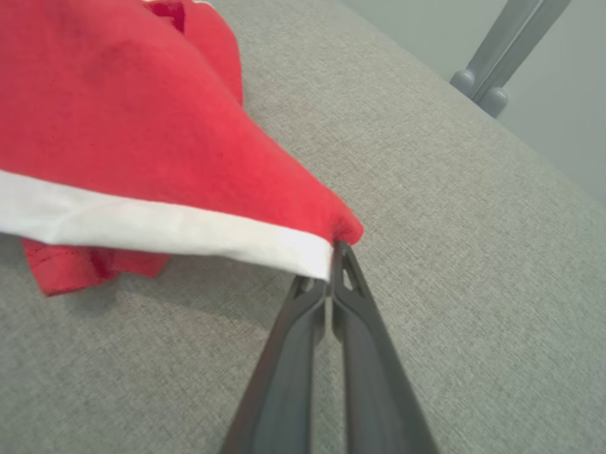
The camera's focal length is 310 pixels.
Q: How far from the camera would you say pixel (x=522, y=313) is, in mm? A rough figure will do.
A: About 167 millimetres
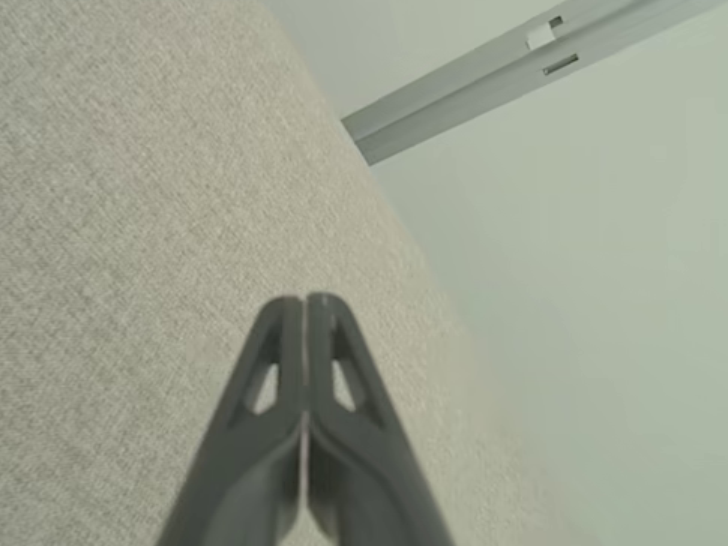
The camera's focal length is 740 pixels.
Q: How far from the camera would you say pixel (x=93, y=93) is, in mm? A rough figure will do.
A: About 231 millimetres
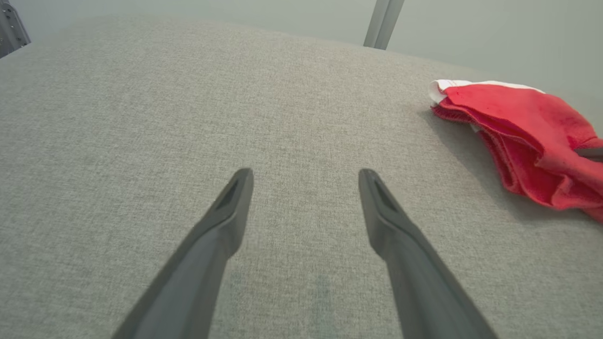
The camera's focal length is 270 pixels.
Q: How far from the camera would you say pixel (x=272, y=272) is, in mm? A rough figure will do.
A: About 149 millimetres
